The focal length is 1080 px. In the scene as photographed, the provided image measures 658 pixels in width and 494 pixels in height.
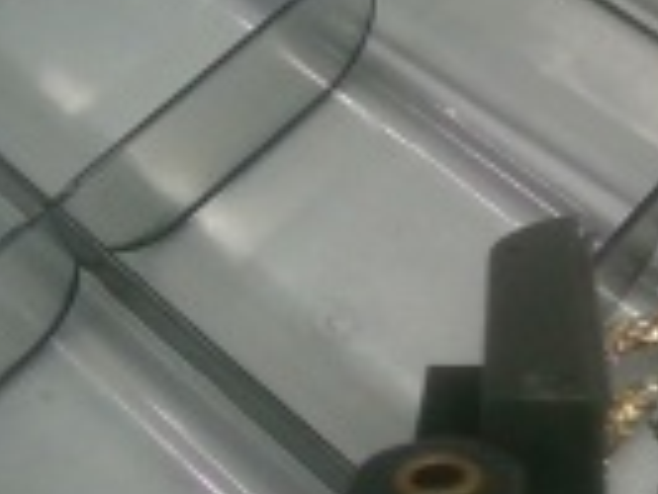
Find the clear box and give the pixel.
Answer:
(106, 150)

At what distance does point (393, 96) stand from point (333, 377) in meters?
0.05

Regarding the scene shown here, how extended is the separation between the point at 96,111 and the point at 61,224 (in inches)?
1.39

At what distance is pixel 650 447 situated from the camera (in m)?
0.14

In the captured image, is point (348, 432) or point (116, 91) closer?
point (348, 432)

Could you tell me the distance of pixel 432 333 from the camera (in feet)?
0.51

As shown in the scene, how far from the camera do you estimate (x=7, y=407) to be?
16.1 centimetres

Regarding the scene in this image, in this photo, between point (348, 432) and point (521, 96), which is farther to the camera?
point (521, 96)

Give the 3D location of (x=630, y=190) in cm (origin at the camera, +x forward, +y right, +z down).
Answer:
(16.3, 4.7, -0.9)

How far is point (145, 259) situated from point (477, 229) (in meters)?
0.05

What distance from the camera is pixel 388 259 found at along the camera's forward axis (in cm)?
16.2

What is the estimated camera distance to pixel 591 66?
0.17 metres

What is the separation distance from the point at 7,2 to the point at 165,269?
6.1 centimetres

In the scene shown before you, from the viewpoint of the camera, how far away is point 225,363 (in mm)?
157

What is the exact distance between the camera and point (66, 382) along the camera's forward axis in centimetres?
16.1

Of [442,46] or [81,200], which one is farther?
[442,46]

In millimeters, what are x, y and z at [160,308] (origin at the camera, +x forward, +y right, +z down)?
(161, -23, 9)

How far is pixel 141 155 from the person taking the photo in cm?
15.3
